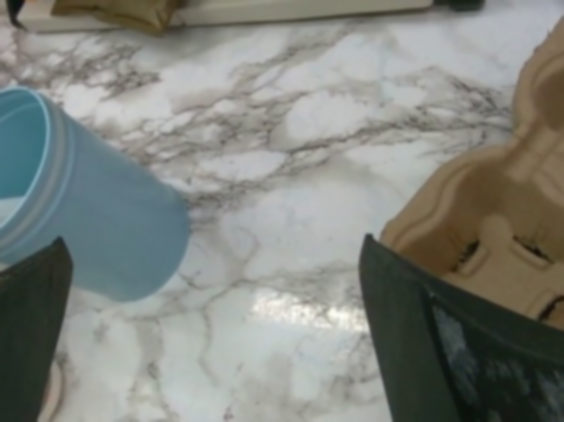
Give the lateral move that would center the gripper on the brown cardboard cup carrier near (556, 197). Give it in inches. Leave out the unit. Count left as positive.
-6.1
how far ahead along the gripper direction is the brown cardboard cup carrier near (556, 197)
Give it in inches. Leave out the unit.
2.5
